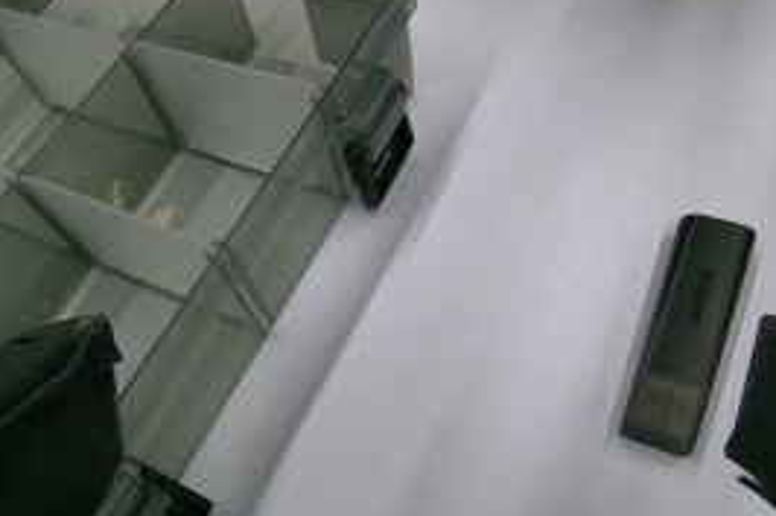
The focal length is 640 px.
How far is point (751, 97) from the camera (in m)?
0.188
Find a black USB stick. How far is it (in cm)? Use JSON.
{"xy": [701, 284], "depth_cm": 15.3}
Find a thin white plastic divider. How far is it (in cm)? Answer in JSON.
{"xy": [237, 109], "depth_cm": 17.5}
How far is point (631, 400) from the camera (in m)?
0.146
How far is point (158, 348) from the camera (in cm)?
12.8
